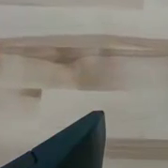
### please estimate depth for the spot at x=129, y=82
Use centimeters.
Maybe 30.1 cm.

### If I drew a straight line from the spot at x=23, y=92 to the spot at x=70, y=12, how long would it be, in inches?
They're about 3.7 in apart.

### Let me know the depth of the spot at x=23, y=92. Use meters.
About 0.322 m from the camera.

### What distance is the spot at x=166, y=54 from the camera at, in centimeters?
It's about 30.0 cm away.

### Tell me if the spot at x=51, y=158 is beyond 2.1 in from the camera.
Yes.

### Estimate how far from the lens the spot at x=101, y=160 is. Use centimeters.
It's 10.3 cm away.

